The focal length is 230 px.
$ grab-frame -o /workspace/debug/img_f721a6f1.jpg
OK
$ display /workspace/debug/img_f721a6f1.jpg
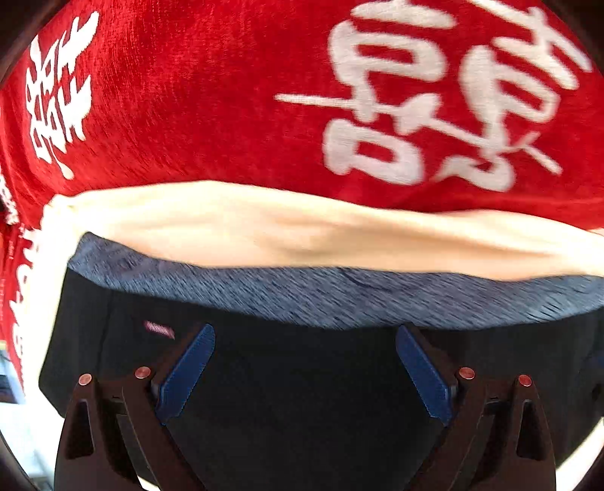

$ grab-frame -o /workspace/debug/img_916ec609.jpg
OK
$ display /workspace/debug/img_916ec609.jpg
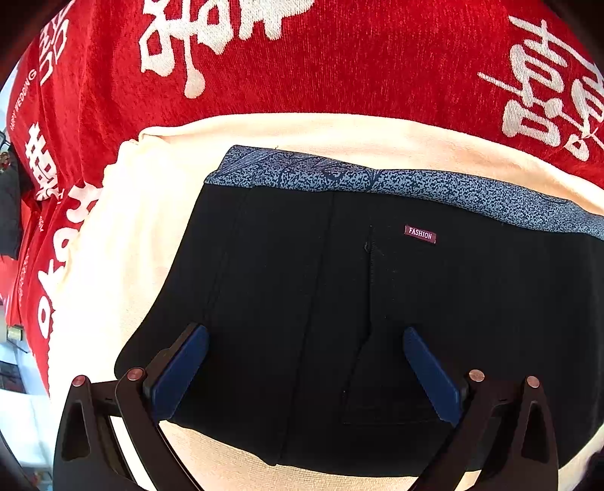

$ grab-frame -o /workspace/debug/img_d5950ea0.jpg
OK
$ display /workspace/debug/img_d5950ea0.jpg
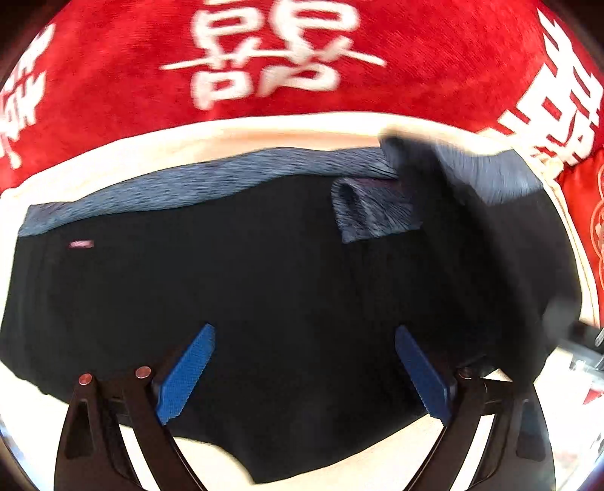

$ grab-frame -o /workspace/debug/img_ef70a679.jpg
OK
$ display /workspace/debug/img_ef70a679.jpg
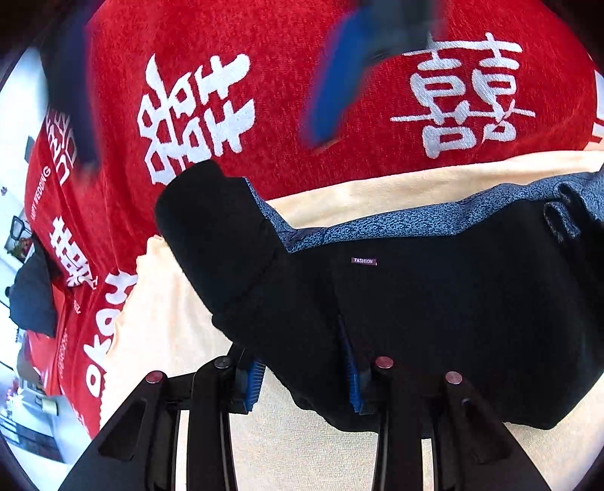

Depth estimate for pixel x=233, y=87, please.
19.4 cm
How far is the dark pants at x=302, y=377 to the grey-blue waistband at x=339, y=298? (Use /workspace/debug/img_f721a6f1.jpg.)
5.7 cm
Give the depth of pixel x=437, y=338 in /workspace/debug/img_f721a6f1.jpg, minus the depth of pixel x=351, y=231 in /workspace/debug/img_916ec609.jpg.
-3.6 cm
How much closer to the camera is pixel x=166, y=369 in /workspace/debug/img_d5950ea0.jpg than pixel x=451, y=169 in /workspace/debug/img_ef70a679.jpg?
13.1 cm
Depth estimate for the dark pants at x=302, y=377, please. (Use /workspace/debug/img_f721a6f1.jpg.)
13.3 cm
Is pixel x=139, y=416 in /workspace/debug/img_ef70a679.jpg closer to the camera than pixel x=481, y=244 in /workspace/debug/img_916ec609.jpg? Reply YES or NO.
YES
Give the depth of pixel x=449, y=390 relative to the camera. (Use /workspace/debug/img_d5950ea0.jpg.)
6.0 cm
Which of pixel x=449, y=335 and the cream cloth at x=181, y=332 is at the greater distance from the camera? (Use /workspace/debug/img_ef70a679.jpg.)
The cream cloth at x=181, y=332
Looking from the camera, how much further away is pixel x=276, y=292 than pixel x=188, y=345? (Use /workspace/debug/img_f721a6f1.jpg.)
6.0 cm
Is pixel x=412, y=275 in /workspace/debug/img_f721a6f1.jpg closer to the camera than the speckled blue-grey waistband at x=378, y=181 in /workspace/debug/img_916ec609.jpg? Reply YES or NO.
YES
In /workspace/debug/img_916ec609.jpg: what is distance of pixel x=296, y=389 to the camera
13.0 cm
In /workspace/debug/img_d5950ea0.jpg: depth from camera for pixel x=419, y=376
8.2 cm
